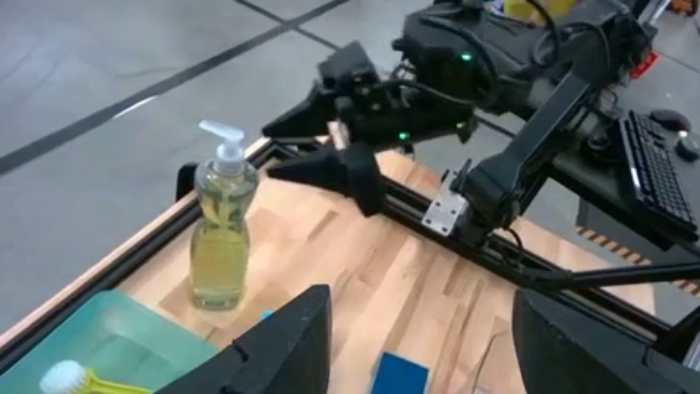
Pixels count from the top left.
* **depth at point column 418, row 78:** 18 in.
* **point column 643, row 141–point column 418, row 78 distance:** 34 in.
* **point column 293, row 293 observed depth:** 25 in.
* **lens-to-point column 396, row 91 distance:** 18 in.
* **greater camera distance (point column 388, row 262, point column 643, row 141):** Point column 643, row 141.
